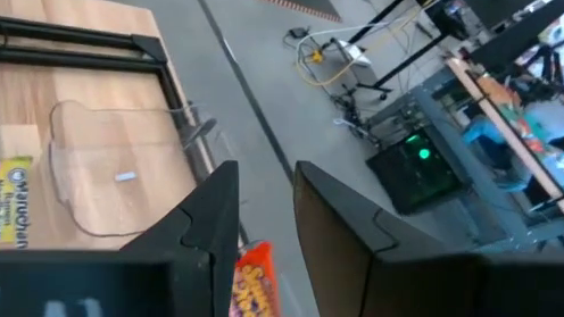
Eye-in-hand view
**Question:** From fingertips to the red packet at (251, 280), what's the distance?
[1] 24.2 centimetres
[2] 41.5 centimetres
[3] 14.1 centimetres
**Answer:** 2

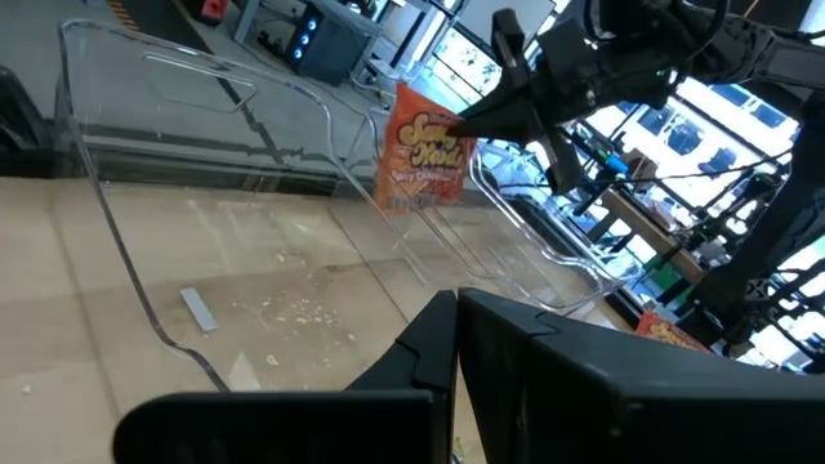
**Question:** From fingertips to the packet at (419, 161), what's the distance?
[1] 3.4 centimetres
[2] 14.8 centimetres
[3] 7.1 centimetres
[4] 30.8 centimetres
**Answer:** 4

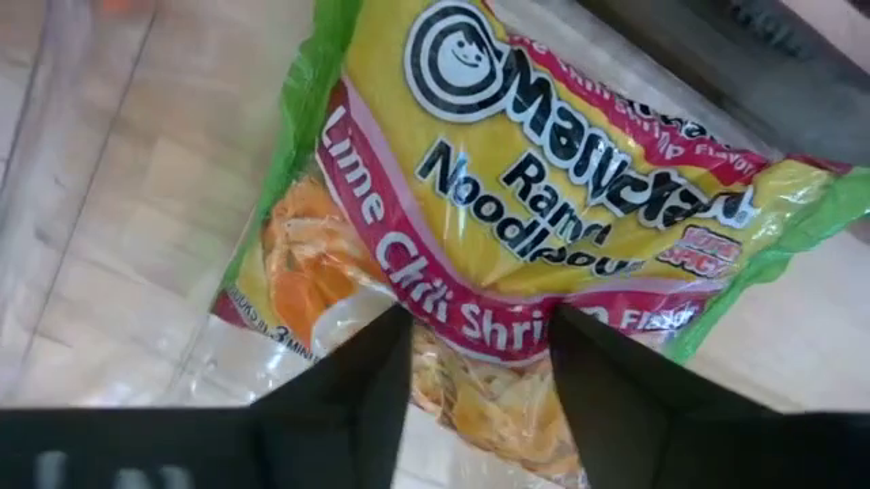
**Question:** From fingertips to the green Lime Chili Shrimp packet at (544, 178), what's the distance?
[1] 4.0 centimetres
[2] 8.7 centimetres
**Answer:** 1

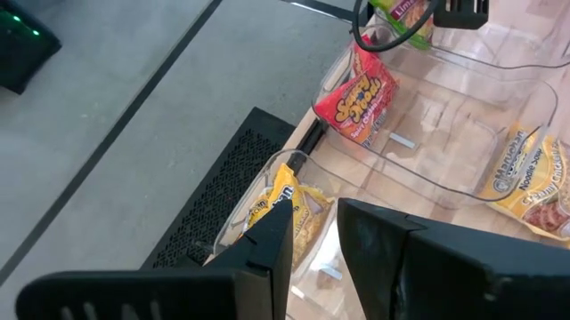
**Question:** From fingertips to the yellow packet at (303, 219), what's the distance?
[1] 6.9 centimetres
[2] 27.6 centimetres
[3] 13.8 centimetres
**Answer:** 2

